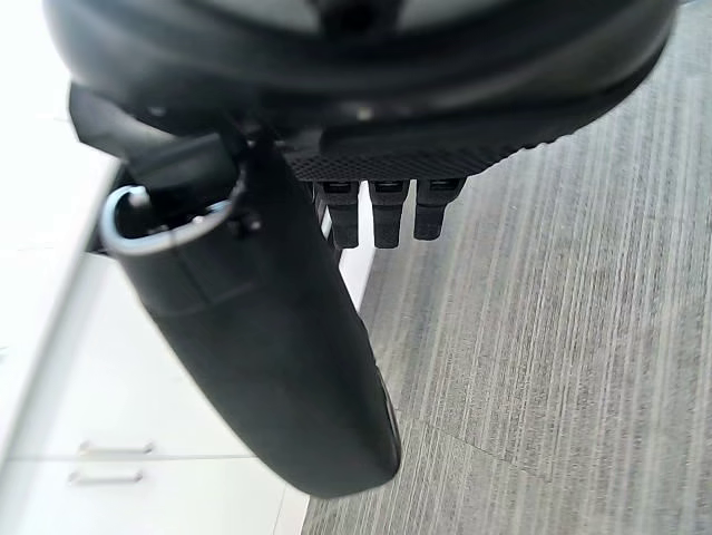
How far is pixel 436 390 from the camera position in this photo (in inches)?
31.51

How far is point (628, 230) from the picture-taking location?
0.622 m

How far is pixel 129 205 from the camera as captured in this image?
0.180 ft

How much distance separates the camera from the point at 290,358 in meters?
0.059

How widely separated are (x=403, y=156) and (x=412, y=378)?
857 millimetres

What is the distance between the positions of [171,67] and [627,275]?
0.758 meters

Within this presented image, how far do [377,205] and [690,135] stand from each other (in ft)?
2.576

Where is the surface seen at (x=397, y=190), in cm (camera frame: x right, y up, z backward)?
(1.5, 2.9, -12.6)

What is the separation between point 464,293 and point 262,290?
0.829 m

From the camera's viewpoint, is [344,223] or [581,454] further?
[581,454]

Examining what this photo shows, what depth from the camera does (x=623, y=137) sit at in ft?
2.235

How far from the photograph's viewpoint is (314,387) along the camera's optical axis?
6.3 centimetres

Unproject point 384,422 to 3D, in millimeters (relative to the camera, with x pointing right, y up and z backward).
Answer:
(7, -38, -82)

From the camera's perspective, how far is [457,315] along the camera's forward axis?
822mm

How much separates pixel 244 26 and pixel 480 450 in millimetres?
806

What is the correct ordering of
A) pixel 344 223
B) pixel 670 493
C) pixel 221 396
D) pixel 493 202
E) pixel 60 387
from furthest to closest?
pixel 493 202 → pixel 60 387 → pixel 670 493 → pixel 344 223 → pixel 221 396

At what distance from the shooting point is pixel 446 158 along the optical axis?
0.250 ft

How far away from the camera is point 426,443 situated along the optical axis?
2.558 feet

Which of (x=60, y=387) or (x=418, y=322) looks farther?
(x=418, y=322)

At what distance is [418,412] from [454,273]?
361 millimetres

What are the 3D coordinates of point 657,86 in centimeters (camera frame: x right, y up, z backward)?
(60.9, 36.6, -66.0)

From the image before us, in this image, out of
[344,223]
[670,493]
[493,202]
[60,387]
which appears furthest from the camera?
[493,202]

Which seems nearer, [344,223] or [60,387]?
[344,223]
